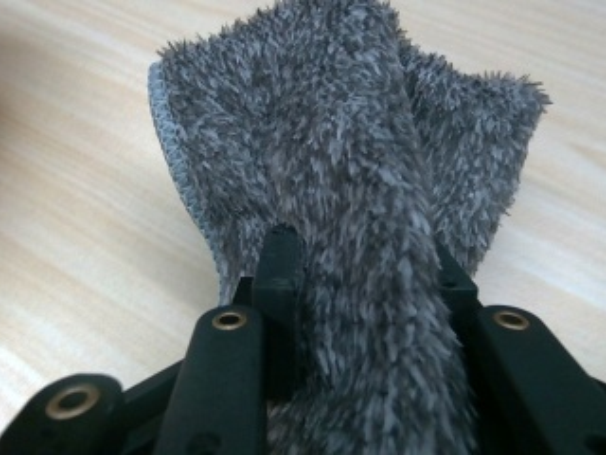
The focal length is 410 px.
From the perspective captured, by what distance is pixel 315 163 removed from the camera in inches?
3.81

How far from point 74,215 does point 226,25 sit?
0.395 ft

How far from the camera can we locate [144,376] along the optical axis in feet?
0.42

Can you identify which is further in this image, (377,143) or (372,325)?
(377,143)

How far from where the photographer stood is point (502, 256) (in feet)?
0.49

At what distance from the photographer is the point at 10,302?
139 millimetres

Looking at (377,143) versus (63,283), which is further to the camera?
(63,283)

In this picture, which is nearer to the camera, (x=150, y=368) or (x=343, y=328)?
(x=343, y=328)

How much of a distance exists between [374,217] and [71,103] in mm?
162

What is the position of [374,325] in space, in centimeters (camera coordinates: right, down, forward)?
(1.3, 1.7, 7.2)

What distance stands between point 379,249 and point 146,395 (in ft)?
0.16

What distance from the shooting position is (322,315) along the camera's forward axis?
0.260ft

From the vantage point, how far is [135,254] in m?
0.15

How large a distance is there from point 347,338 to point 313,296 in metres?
0.01

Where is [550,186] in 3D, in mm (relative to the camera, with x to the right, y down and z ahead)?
(102, -17, 166)

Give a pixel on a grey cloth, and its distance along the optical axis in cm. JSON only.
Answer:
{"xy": [355, 143], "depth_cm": 9.4}

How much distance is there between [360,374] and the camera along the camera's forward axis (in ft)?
0.23

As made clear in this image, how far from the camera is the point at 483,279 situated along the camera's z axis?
0.480ft
